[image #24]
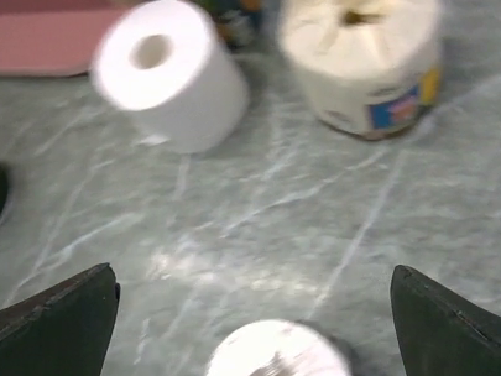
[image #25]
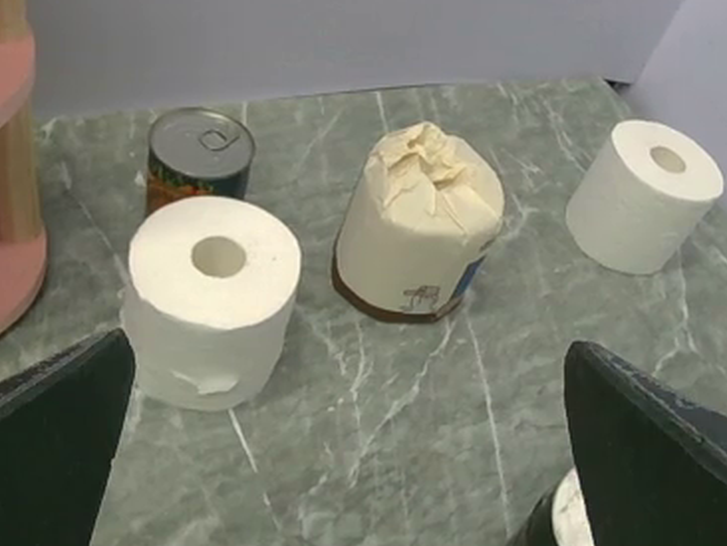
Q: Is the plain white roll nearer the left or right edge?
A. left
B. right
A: B.
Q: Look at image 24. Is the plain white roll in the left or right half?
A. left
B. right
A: A.
